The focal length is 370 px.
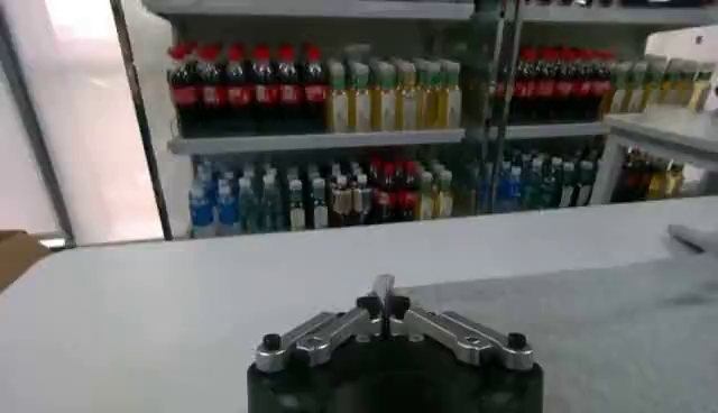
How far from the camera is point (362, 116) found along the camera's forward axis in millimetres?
1122

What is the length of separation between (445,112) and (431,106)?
0.05 m

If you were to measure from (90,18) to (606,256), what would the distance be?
181.5 centimetres

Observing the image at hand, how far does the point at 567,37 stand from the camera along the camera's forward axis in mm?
1500

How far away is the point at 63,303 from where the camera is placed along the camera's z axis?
0.29 meters

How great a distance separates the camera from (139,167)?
164.6 cm

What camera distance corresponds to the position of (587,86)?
1.24 meters

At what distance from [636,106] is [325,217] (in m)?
1.18

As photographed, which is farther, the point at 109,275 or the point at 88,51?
the point at 88,51

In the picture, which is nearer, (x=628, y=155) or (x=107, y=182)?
(x=628, y=155)

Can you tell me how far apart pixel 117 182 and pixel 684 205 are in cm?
191.9

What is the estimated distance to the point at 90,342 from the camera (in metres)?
0.25

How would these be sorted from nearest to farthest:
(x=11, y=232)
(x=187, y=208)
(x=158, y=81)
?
1. (x=158, y=81)
2. (x=187, y=208)
3. (x=11, y=232)

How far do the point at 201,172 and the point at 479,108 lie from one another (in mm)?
927

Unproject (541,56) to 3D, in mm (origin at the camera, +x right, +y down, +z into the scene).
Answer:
(604, -514, 1224)

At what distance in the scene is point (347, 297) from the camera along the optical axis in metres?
0.30

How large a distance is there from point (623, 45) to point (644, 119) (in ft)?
2.65

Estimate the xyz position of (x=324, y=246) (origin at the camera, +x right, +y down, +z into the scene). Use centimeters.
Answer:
(-3.5, 3.5, 37.4)

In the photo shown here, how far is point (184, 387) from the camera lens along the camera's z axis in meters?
0.22

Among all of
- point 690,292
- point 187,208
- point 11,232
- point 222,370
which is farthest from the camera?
point 11,232

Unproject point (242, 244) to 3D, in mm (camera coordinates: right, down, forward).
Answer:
(-119, 33, 377)

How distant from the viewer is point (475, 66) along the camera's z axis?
3.652ft
